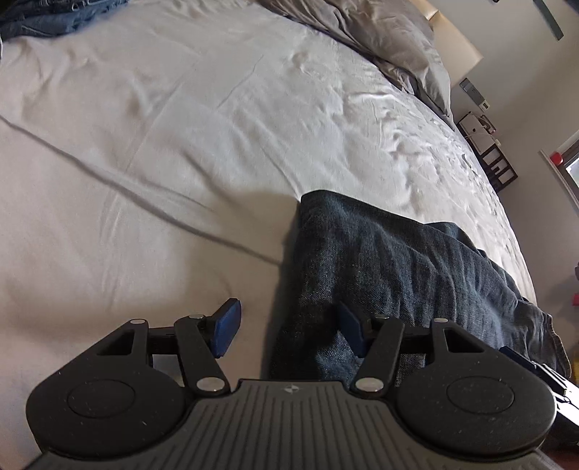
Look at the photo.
Input: What is the direct line distance between the surface at [392, 25] and the surface at [64, 163]? Round it. Use a full sentence.
Output: The 3D distance between the surface at [392, 25] and the surface at [64, 163] comes to 113 centimeters.
Input: What is the direct line distance between the surface at [387, 353] and the surface at [370, 41]? Round it. Use a full sentence.
Output: The 3D distance between the surface at [387, 353] and the surface at [370, 41] comes to 109 centimeters.
Input: What is the direct line distance between the surface at [320, 98] and the surface at [268, 56]? Round it. Use a full sentence.
Output: The 3D distance between the surface at [320, 98] and the surface at [268, 56] comes to 12 centimeters.
Input: Can you tell if the surface at [320, 98] is more than 21 centimeters away from the camera? Write 1 for yes and 0 for no.
Output: 1
Input: Guess how far the surface at [268, 56] is from the lens. Round it. Use a full sentence.
Output: In this image, the depth of the surface at [268, 56] is roughly 37 centimeters.
Input: quick check: the surface at [370, 41] or the surface at [64, 163] closer to cam? Use a full sentence.
Output: Comparing the surface at [370, 41] with the surface at [64, 163], the nearer to the camera is the surface at [64, 163].
